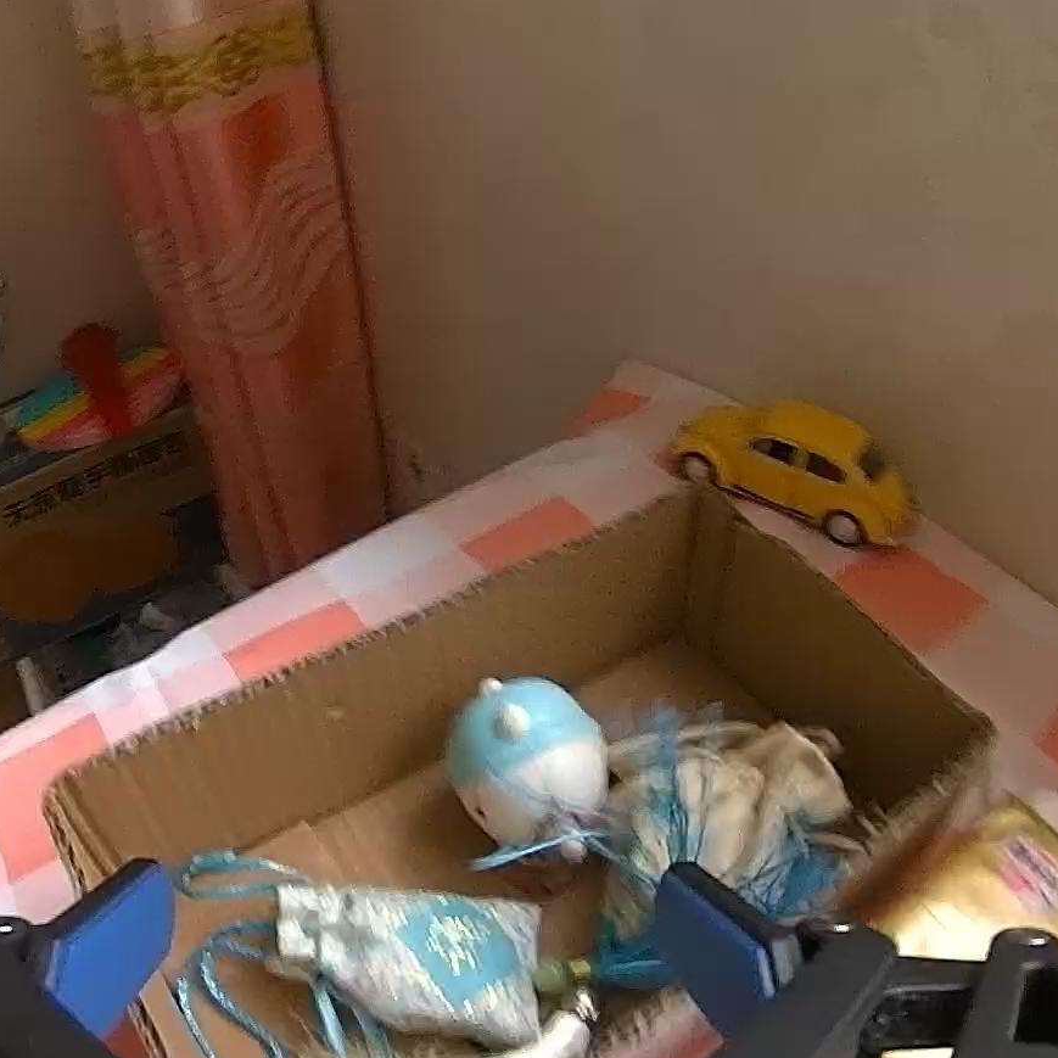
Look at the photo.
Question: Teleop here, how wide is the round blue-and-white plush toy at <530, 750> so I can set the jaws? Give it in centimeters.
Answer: 4.7 cm

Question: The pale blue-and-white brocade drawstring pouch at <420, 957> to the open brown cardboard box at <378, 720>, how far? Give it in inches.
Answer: 3.1 in

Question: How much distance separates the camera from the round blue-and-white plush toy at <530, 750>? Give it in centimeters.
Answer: 25.0 cm

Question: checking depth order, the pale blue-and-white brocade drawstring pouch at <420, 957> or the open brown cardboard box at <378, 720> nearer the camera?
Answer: the pale blue-and-white brocade drawstring pouch

